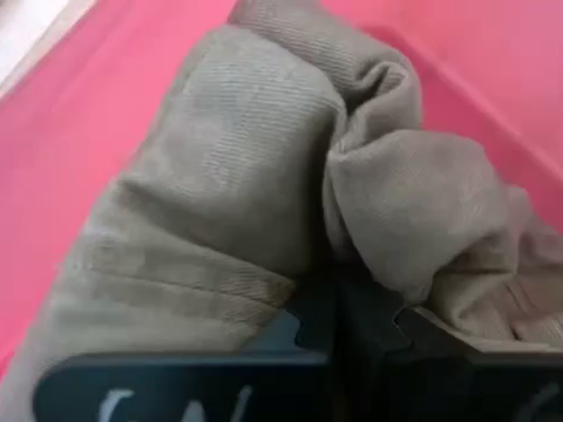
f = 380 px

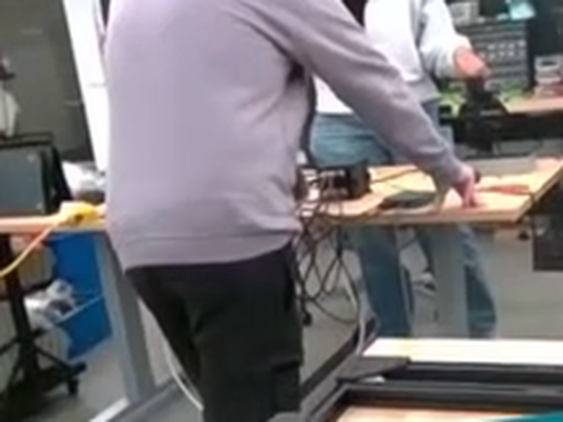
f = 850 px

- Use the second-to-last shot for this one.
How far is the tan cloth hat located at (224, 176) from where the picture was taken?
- 0.090 m
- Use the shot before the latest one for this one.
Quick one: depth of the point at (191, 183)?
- 0.091 m
